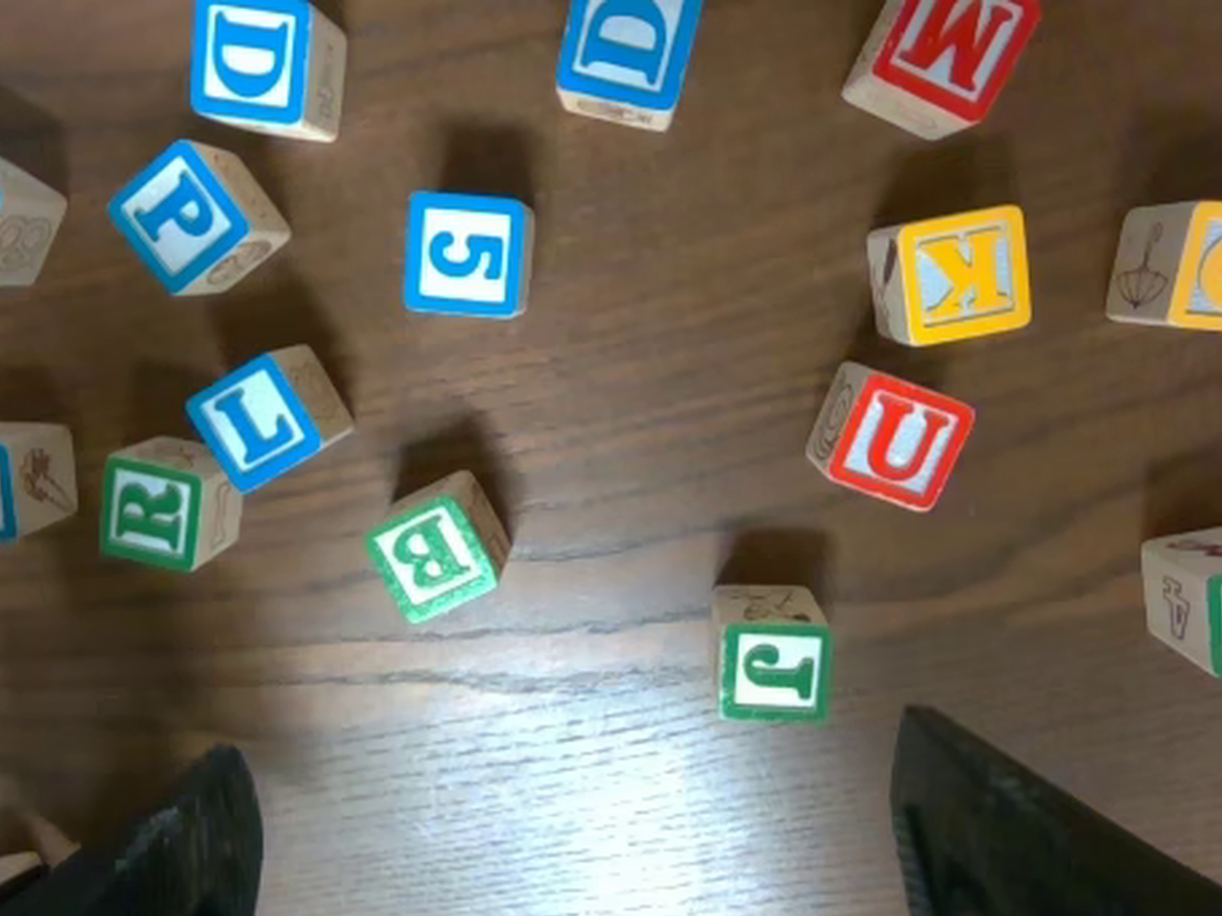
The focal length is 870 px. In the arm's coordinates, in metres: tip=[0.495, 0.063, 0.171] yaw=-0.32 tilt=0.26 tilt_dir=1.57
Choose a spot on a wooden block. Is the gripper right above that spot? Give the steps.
Wooden block: pixel (1215, 256)
Where the gripper would land: (598, 488)
Error right in the picture ~ 0.151 m
Error up in the picture ~ 0.068 m
Picture right, in the arm's axes = (cos(yaw), sin(yaw)) = (cos(-0.32), sin(-0.32)) = (0.949, -0.315)
Picture up, in the arm's axes = (-sin(yaw), cos(yaw)) = (0.315, 0.949)
Move = error right * picture right + error up * picture up = 0.151 * (0.949, -0.315) + 0.068 * (0.315, 0.949) = (0.165, 0.017) m
New position = tip + move = (0.495, 0.063) + (0.165, 0.017) = (0.660, 0.080) m
Length of the move = sqrt(0.165**2 + 0.017**2) = 0.166 m
Lined up (within 0.02 m)? 0.166 >= 0.02, so no
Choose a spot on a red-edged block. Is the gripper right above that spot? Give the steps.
Red-edged block: pixel (893, 428)
Where the gripper would land: (598, 488)
Error right in the picture ~ 0.078 m
Error up in the picture ~ 0.024 m
Picture right, in the arm's axes = (cos(yaw), sin(yaw)) = (cos(-0.32), sin(-0.32)) = (0.949, -0.315)
Picture up, in the arm's axes = (-sin(yaw), cos(yaw)) = (0.315, 0.949)
Move = error right * picture right + error up * picture up = 0.078 * (0.949, -0.315) + 0.024 * (0.315, 0.949) = (0.082, -0.002) m
New position = tip + move = (0.495, 0.063) + (0.082, -0.002) = (0.577, 0.061) m
Length of the move = sqrt(0.082**2 + (-0.002)**2) = 0.082 m
Lined up (within 0.02 m)? 0.082 >= 0.02, so no
